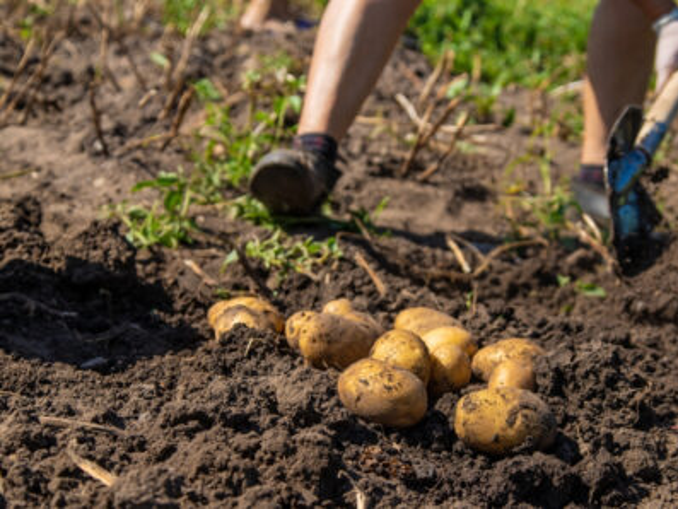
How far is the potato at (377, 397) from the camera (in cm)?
227.3
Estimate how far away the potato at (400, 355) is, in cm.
243.8
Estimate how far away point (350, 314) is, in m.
2.74
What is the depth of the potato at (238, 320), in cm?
260.4
